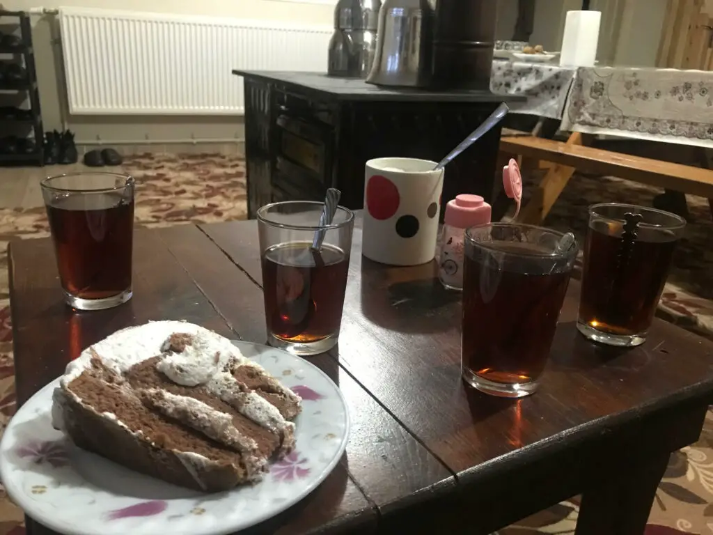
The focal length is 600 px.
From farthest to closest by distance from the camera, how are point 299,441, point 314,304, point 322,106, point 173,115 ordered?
1. point 173,115
2. point 322,106
3. point 314,304
4. point 299,441

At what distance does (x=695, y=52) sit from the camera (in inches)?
176

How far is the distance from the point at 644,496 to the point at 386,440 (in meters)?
0.33

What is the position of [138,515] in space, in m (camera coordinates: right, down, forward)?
(-0.13, 0.14, 0.34)

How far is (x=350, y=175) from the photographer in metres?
1.40

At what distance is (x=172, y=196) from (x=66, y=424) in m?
2.48

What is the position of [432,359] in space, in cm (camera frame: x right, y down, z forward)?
(7, 9, 56)

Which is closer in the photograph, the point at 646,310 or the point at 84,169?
the point at 646,310

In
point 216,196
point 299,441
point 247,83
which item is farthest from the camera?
point 216,196

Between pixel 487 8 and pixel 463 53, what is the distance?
11cm

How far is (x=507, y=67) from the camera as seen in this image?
94.9 inches

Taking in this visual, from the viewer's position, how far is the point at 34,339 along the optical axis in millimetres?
562

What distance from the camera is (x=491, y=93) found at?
4.71 ft

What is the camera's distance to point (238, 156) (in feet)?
12.3

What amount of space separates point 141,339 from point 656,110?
2.05 metres

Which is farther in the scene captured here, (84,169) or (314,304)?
(84,169)

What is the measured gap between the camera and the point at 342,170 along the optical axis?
1.39 meters

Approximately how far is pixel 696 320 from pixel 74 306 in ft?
5.40

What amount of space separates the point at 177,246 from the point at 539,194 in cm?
183

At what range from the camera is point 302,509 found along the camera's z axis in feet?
1.23

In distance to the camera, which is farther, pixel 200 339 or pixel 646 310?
pixel 646 310

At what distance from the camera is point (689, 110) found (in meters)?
1.93

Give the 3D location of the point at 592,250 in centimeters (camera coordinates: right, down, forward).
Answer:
(24, -2, 61)
